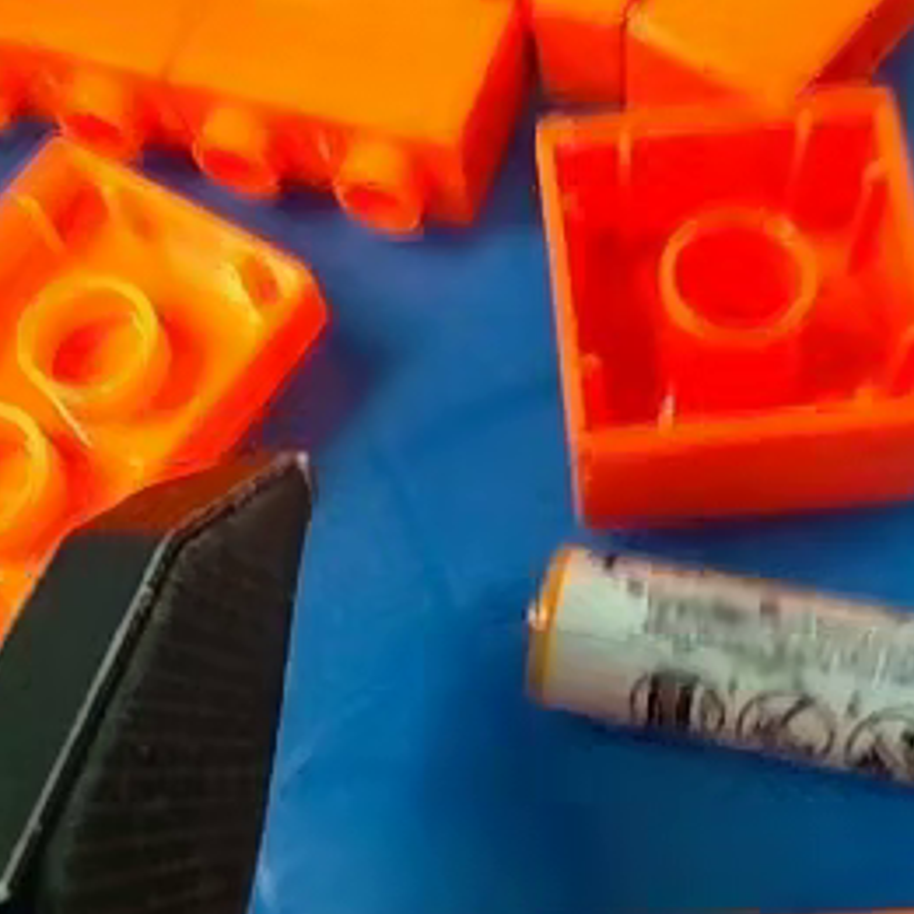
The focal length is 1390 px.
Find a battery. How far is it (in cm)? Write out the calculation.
Position in the image: (681, 653)
Edge pixels: (819, 765), (850, 600)
Span in the image = sqrt((850 - 819)**2 + (765 - 600)**2) = 168 px
Actual span ~ 1.3 cm
Depth = focal length * actual span / span in the image = 1390 * 1.3 / 168 = 10.8 cm
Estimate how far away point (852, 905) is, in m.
0.105
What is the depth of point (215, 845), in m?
0.077
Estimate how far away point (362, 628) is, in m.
0.117
